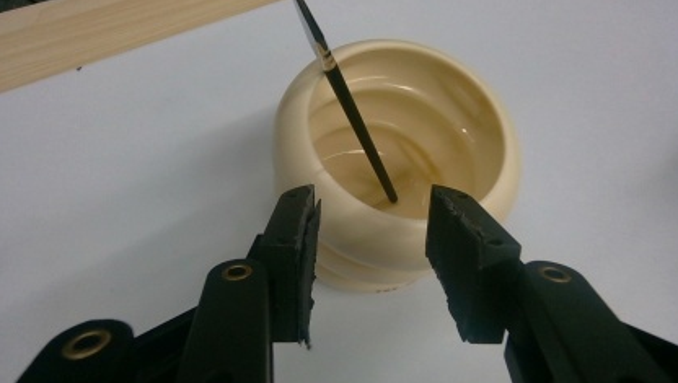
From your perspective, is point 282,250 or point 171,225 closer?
point 282,250

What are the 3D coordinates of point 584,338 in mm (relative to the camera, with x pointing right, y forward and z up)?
(37, 53, -22)

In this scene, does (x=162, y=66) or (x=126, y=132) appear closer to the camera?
(x=126, y=132)

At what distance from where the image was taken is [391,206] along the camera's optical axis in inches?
8.61

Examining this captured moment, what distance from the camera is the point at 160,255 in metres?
0.200

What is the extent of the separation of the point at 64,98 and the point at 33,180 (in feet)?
0.187

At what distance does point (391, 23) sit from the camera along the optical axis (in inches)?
11.75

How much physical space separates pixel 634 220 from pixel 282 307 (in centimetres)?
28.9

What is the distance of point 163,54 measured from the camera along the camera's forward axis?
9.87 inches

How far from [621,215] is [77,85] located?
388 millimetres

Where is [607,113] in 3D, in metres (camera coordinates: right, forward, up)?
(0.224, 0.291, 0.065)

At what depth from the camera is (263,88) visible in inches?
9.91

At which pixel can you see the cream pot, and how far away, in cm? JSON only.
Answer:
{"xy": [486, 136], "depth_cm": 15.0}

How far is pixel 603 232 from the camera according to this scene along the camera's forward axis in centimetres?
24.6

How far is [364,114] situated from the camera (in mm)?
196

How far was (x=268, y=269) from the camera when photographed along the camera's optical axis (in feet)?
0.239

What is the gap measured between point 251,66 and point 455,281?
0.227 metres

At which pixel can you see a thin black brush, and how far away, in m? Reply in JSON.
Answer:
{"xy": [347, 95], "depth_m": 0.154}

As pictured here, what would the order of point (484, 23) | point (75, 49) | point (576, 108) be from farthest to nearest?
point (484, 23), point (576, 108), point (75, 49)
